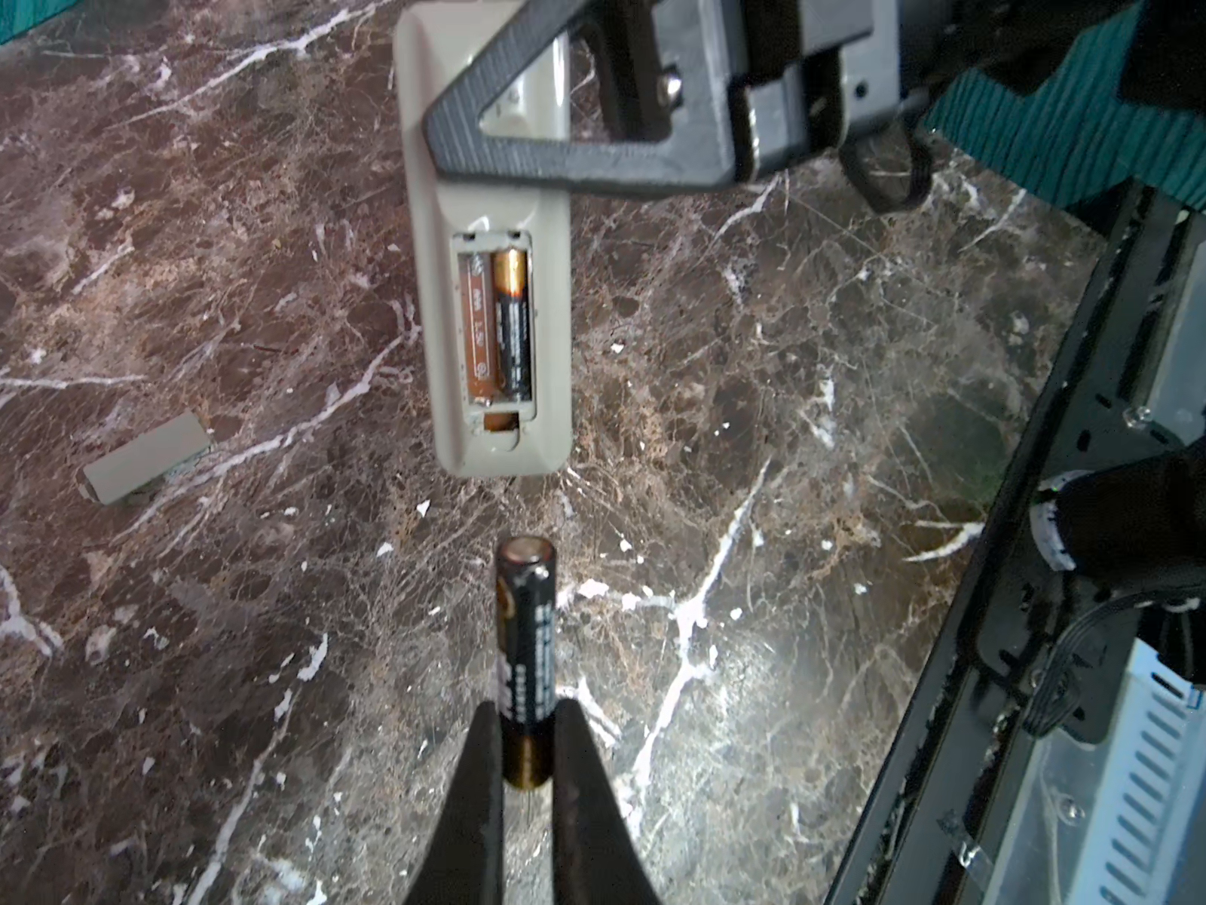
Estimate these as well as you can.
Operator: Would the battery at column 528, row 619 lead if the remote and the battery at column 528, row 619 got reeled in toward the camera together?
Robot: Yes
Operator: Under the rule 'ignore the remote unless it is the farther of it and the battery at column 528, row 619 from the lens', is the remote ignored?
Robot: No
